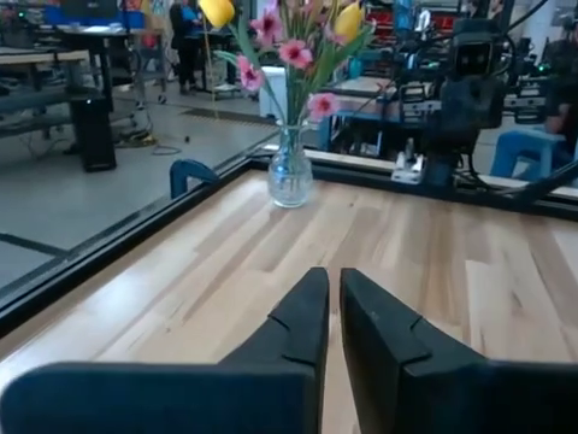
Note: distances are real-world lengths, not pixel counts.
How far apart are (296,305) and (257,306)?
13.30 inches

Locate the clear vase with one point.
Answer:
(289,175)

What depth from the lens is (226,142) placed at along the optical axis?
161.66 inches

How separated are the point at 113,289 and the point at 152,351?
0.112 m

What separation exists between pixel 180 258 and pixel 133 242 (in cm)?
7.1

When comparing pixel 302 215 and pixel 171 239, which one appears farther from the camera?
pixel 302 215

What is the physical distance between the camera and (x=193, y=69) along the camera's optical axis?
544.1 cm

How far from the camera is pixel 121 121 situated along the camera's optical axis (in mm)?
4409

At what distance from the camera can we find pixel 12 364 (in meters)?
0.331

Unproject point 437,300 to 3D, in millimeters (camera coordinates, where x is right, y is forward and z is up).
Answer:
(164, 423, -92)

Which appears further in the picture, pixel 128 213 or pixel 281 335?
pixel 128 213

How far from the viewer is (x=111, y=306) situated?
1.319 ft

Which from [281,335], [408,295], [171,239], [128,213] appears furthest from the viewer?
[128,213]

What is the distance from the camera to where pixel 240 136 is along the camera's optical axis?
4.312 meters

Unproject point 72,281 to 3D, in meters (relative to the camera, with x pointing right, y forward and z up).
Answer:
(-0.232, 0.424, -0.069)

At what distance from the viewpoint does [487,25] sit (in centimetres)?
50.5

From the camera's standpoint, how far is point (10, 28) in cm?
323.5

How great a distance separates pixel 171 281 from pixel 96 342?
0.346 feet
